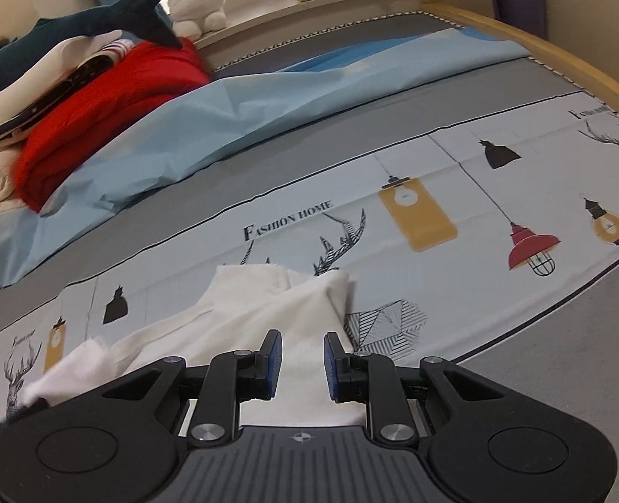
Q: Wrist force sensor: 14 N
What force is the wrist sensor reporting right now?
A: The wrist force sensor reports 14 N.
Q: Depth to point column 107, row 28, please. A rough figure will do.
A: 55 centimetres.
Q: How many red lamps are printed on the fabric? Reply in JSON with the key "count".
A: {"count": 1}
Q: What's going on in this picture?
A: A black two-fingered gripper is held over a crumpled white cloth lying on a bed with a grey sheet printed with lamps and antlers.
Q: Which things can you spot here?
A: Black gripper, white cloth, printed grey sheet, light blue cloth, folded red fabric, plush toy
